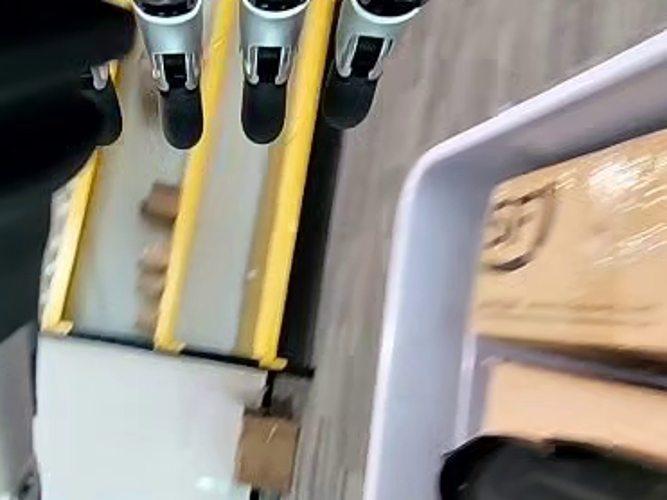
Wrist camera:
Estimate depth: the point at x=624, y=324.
The point at x=624, y=324 lies at roughly 38.7 centimeters from the camera.
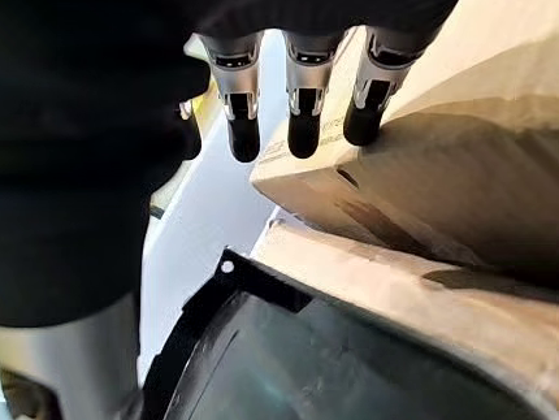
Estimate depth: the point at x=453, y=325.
The point at x=453, y=325 lies at roughly 12.1 centimeters from the camera.
